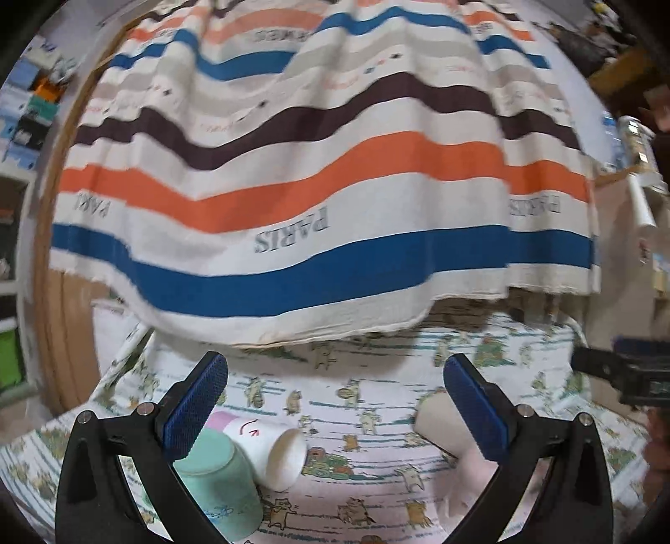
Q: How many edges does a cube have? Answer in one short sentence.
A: A cube has twelve edges.
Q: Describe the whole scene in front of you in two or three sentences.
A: A large piece of fabric with blue, orange, dark and beige bands and upside-down lettering hangs across the view. Below it, a few cup-like objects lie or stand on a pale cloth printed with small cartoon animals and greenery. Cluttered shelves and household items can be seen at the sides, and two black gripper fingers with dark blue pads frame the bottom.
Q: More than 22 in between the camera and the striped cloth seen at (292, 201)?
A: No.
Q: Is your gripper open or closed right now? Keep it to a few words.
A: It's open.
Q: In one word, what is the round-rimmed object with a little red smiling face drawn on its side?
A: Cup
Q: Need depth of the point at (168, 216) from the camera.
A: Around 13.0 in.
